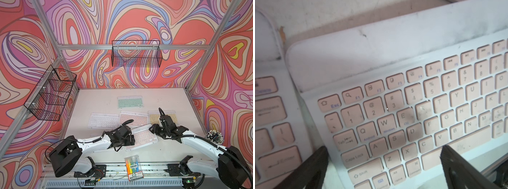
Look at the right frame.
How far do I shift left or right to line up with the pink keypad located at x=415, y=93? Answer: right by 2.6 cm
Along the approach vector, what's the offset from the TCP to the pink keypad located at x=415, y=93? Answer: 2.5 cm
